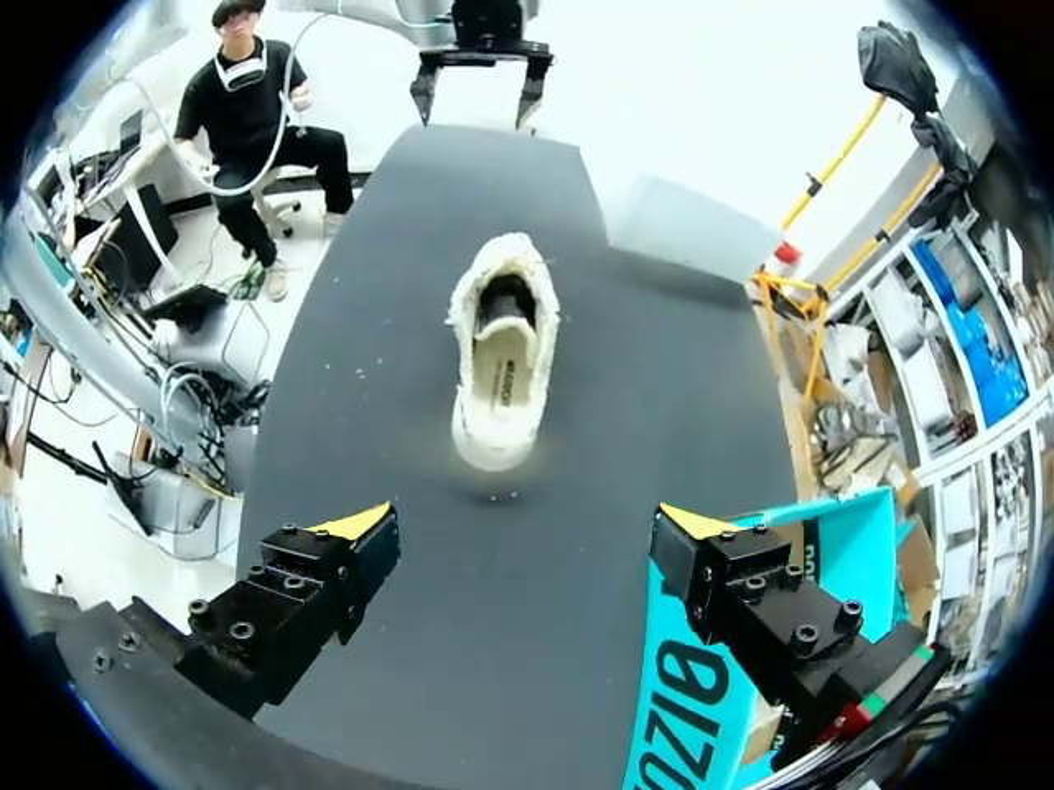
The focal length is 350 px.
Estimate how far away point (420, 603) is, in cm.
24.8
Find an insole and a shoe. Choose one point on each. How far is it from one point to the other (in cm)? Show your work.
Insole: pixel (503, 374), depth ≈ 32.8 cm
Shoe: pixel (503, 320), depth ≈ 28.3 cm
Difference in the image plane ≈ 4.3 cm
Depth difference = 32.8 - 28.3 = 4.5 cm
Distance = √(difference in the image plane² + depth difference²) = √(4.3² + 4.5²) = 6.2 cm
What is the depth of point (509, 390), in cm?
32.2
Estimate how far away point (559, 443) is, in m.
0.338
